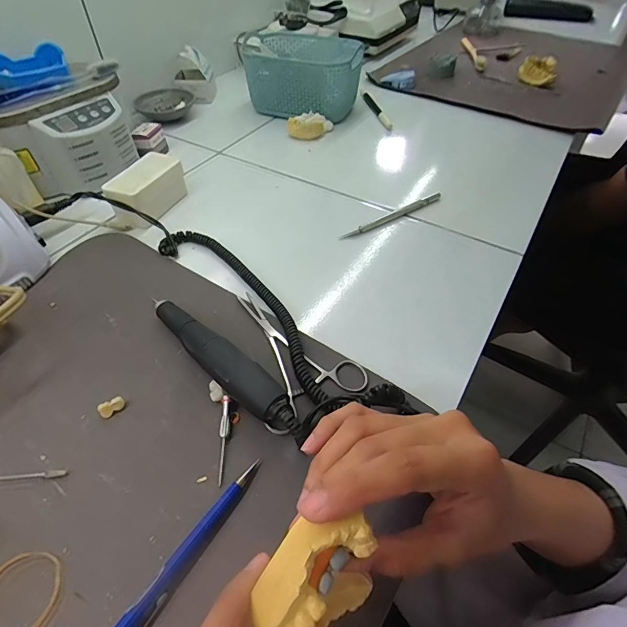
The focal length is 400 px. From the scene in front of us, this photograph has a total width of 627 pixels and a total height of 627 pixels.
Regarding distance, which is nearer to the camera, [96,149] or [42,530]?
[42,530]

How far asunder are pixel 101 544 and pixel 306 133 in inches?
20.17

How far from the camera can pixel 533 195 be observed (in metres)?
0.735

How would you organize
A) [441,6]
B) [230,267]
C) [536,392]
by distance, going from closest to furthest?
[230,267]
[441,6]
[536,392]

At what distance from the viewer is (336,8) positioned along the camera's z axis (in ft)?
2.388

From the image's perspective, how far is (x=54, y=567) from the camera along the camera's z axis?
0.221m

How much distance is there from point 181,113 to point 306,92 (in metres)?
0.195

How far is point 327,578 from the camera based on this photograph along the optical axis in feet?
0.524

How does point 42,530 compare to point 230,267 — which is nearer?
point 42,530

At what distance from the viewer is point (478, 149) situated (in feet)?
2.264

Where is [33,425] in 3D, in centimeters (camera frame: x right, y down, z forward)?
(-19.3, 7.8, 27.6)

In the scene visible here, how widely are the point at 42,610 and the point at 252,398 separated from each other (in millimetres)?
152

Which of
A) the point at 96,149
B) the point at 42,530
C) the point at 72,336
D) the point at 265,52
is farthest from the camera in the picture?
the point at 265,52

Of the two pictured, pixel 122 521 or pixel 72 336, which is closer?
pixel 122 521

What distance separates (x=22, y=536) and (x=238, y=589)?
156 millimetres

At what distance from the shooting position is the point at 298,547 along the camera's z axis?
0.517 ft

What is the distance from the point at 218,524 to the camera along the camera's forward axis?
234mm

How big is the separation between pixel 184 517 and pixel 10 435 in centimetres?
13.7

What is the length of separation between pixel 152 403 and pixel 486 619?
0.355 meters

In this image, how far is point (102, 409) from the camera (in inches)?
10.97

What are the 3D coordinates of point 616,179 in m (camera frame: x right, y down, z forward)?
(0.424, -0.188, 0.561)

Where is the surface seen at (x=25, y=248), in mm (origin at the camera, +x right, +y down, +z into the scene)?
(-256, -58, 356)

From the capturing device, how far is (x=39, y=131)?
1.348ft
